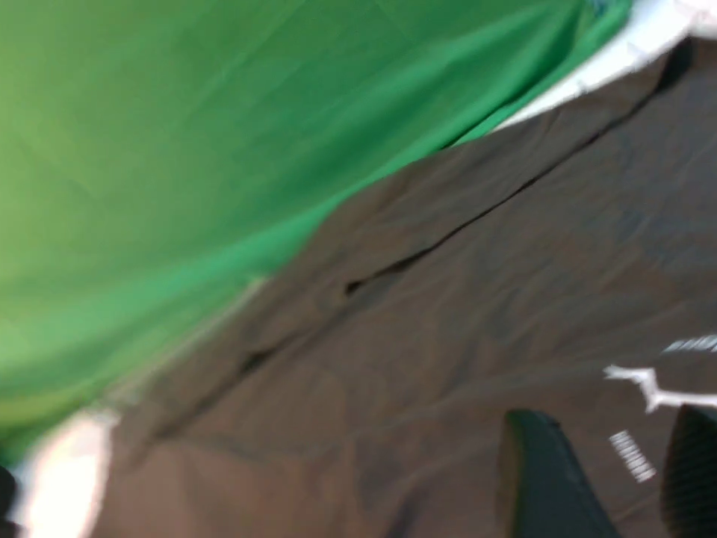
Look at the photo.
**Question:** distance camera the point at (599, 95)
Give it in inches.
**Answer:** Around 20.8 in.

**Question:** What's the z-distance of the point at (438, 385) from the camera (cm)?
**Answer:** It's 41.6 cm away.

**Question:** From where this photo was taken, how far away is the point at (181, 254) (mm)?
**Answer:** 708 mm from the camera.

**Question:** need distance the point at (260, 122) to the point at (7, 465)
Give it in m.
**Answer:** I'd say 0.510 m.

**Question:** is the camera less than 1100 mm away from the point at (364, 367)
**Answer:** yes

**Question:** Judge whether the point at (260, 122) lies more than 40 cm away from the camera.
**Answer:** yes

